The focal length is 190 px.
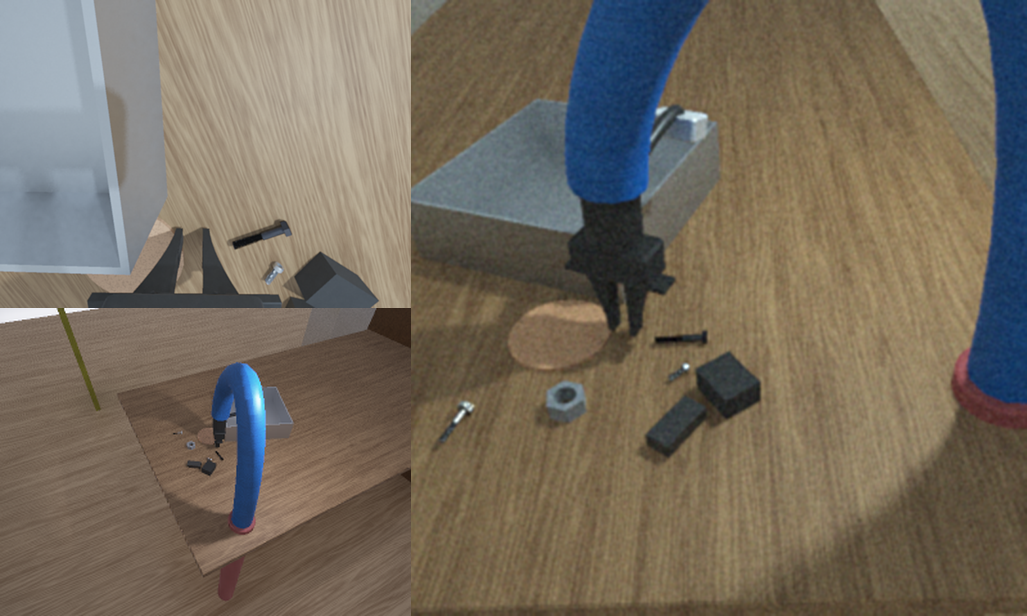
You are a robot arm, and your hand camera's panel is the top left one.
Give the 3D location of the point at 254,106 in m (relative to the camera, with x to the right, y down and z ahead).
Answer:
(0.038, -0.037, 0.152)

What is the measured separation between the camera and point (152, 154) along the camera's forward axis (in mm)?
131

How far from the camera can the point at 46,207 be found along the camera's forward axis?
15.0cm

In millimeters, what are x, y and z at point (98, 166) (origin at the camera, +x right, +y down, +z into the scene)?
(-91, 11, 167)

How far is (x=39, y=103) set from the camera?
0.506 ft

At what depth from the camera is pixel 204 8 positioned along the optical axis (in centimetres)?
13.6

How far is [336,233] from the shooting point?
0.18m

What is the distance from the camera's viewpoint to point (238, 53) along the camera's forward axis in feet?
0.47

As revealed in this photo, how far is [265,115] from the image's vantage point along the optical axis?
0.15 metres

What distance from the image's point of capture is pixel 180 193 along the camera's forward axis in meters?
0.17

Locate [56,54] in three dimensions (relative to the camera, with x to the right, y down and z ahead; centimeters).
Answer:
(-11.0, -7.4, 14.4)

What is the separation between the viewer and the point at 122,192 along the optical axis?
0.09 meters
